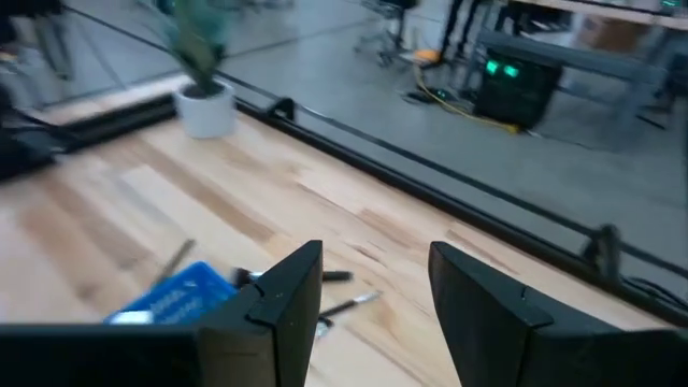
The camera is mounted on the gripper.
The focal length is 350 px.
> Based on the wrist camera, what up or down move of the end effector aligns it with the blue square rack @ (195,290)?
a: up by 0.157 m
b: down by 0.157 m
b
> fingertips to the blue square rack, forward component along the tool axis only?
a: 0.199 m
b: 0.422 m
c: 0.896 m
a
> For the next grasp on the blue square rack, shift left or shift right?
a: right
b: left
b
